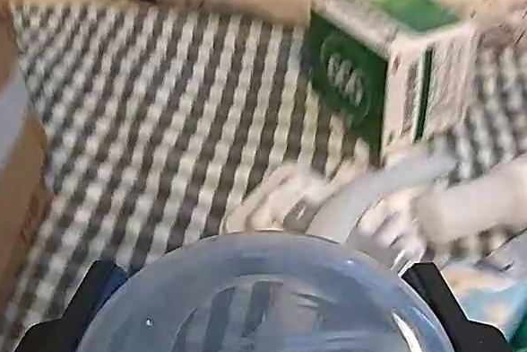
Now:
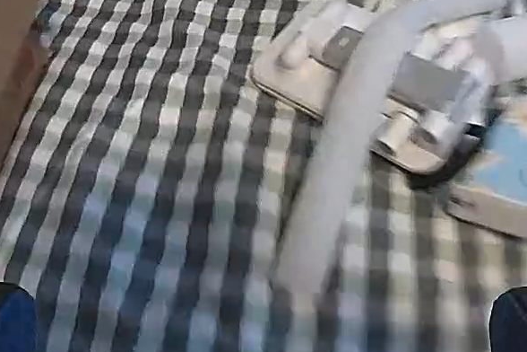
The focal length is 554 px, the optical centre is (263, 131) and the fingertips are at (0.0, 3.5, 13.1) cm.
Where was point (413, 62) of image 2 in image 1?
[359, 236]
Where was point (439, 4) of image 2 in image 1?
[389, 178]
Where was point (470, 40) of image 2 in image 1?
[411, 212]
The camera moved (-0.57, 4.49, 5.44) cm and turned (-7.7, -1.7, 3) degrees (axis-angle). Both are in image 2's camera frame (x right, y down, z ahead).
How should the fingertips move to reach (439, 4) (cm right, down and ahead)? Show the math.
In image 1: (389, 178)
Lens distortion: too large to triangulate
Estimated depth ≈ 26.0 cm
Right of the camera ≈ 8.7 cm
Down from the camera ≈ -6.2 cm
From the fingertips = (right, down, depth) − fingertips = (8.7, -6.2, 26.0) − (0.0, 3.5, 13.1) = (8.7, -9.7, 12.9) cm
Between the fingers? no
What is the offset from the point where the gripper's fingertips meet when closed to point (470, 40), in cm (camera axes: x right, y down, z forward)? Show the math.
In image 1: (411, 212)
Lens distortion: too large to triangulate
Estimated depth ≈ 26.0 cm
Right of the camera ≈ 10.3 cm
Down from the camera ≈ -4.5 cm
From the fingertips = (right, down, depth) − fingertips = (10.3, -4.5, 26.0) − (0.0, 3.5, 13.1) = (10.3, -8.0, 12.9) cm
Between the fingers? no
